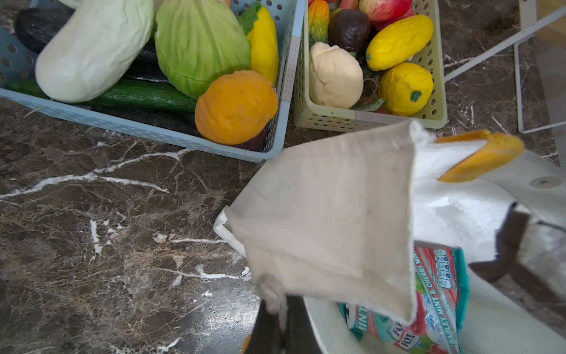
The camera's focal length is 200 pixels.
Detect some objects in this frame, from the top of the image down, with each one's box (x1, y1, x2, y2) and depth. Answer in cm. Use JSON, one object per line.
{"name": "green cabbage", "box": [155, 0, 251, 99], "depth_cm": 18.2}
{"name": "white gourd", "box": [35, 0, 155, 103], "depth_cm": 17.4}
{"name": "green plastic basket", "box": [294, 0, 447, 132], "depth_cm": 25.8}
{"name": "dark purple eggplant", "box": [328, 9, 371, 53], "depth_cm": 28.0}
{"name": "beige round vegetable", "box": [309, 42, 363, 109], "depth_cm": 23.9}
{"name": "dark purple eggplant", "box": [122, 62, 170, 84], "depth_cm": 23.5}
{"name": "yellow lemon", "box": [378, 63, 434, 116], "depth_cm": 27.5}
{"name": "orange round fruit", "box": [195, 71, 278, 145], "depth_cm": 18.1}
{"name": "green cucumber", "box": [6, 79, 197, 113], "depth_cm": 22.0}
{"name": "dark purple eggplant", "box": [91, 106, 203, 137], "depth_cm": 25.5}
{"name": "candy packet", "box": [340, 247, 469, 354], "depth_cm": 21.9}

